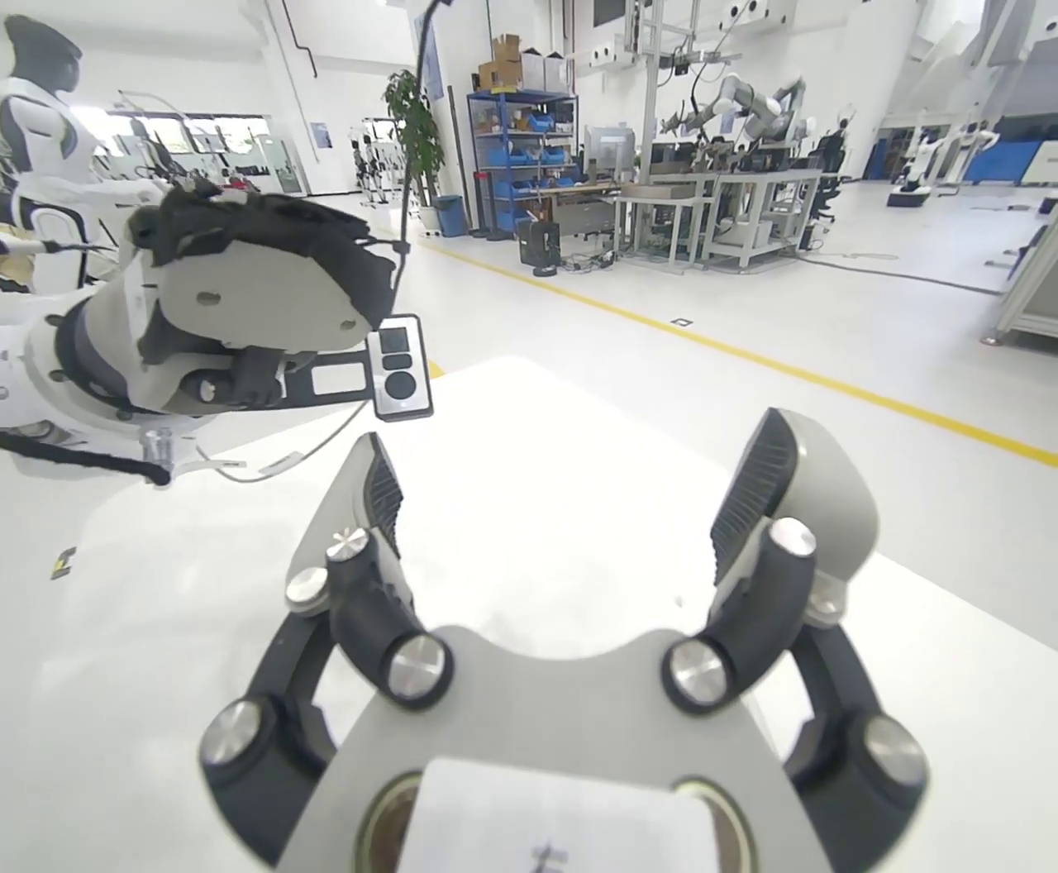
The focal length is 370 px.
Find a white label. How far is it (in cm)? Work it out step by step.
Location: (479, 817)
Opposite edges: (412, 815), (711, 815)
Size in the image = 711 - 412 = 299 px
Physical size ≈ 3.4 cm
Depth = focal length * physical size / size in the image = 370 * 3.4 / 299 = 4.2 cm
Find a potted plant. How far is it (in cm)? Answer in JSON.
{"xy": [427, 159], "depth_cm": 470.2}
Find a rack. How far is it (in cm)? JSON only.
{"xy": [516, 162], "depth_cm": 437.1}
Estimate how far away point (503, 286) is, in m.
3.358
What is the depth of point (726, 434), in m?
1.564
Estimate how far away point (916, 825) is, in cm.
20.8
